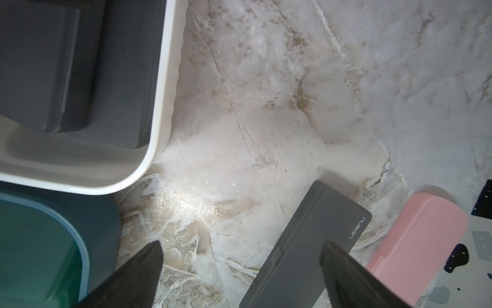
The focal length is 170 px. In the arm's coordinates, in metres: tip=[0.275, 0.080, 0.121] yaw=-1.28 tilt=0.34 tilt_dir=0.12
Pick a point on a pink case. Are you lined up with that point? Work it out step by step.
Pink case: at (428, 230)
Going straight down, the gripper lands at: (238, 185)
Error right in the picture ≈ 0.237 m
Error up in the picture ≈ -0.053 m
Picture right, in the arm's axes = (cos(yaw), sin(yaw)) = (cos(-1.28), sin(-1.28)) = (0.287, -0.958)
Picture up, in the arm's axes = (-sin(yaw), cos(yaw)) = (0.958, 0.287)
Move = error right · picture right + error up · picture up = 0.237 · (0.287, -0.958) + (-0.053) · (0.958, 0.287) = (0.017, -0.242) m
Target = tip + move = (0.275, 0.080) + (0.017, -0.242) = (0.292, -0.162) m
Distance to move = √(0.017² + (-0.242)²) = 0.243 m
Lined up (within 0.02 m)? 0.243 ≥ 0.02, so no
